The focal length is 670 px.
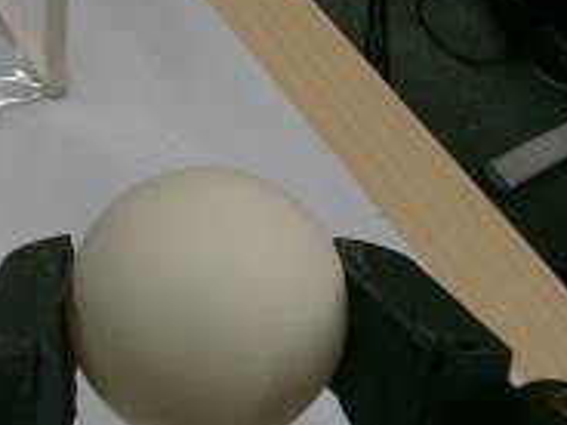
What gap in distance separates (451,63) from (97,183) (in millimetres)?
1385

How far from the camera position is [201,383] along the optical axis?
8.1 centimetres

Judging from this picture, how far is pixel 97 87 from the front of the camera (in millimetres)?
348

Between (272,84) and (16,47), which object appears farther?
(272,84)

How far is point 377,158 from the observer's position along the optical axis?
42.8 cm

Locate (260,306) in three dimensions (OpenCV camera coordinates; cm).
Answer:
(-0.3, 1.2, 8.4)

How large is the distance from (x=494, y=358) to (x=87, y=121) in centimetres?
29.3

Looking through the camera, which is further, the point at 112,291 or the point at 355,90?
the point at 355,90

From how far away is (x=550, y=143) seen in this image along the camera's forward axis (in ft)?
5.02

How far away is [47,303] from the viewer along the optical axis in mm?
78

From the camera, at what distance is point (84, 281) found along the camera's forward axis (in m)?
0.09

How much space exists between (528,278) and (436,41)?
1271 millimetres

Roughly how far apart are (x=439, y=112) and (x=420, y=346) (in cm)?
146.1

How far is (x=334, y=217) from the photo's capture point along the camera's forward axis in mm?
364

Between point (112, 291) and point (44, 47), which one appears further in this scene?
point (44, 47)

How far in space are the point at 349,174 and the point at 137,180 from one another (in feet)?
0.45

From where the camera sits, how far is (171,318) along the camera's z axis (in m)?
0.08

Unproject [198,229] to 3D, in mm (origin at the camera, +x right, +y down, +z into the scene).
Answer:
(-11, 2, 86)

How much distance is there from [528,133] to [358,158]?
1237 mm

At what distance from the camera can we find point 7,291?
3.20 inches

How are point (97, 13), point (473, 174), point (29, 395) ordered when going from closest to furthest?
1. point (29, 395)
2. point (97, 13)
3. point (473, 174)

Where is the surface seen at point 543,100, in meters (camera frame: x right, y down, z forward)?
(0.558, -0.244, 1.640)

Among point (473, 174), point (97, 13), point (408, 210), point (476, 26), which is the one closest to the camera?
point (97, 13)
